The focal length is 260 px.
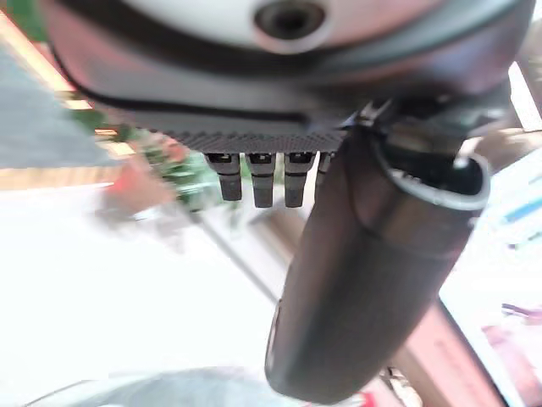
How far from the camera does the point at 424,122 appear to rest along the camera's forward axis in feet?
0.170

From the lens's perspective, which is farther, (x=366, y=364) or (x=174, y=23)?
(x=366, y=364)

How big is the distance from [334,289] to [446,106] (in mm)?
50

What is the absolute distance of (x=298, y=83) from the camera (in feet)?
0.164

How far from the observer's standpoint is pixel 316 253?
0.073 m

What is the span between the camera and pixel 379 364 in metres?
0.079

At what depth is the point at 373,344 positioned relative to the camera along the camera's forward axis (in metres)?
0.074

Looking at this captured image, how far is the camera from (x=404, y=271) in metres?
0.060

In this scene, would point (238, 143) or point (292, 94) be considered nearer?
point (292, 94)

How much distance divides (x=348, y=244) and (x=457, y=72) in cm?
4.0

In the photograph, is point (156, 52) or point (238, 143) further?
point (238, 143)

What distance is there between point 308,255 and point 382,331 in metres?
0.029

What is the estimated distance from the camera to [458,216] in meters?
0.052

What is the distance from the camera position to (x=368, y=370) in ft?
0.263

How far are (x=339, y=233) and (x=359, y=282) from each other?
1.4cm

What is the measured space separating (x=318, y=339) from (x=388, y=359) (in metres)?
0.022

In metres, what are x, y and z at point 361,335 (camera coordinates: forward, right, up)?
(0.073, 0.022, -0.035)

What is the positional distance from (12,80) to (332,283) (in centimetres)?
144.2

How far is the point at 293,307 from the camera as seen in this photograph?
0.277 feet

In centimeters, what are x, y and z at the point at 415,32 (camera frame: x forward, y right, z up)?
(4.2, 2.2, 3.0)

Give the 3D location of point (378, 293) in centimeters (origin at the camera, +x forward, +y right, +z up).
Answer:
(6.5, 2.4, -2.0)
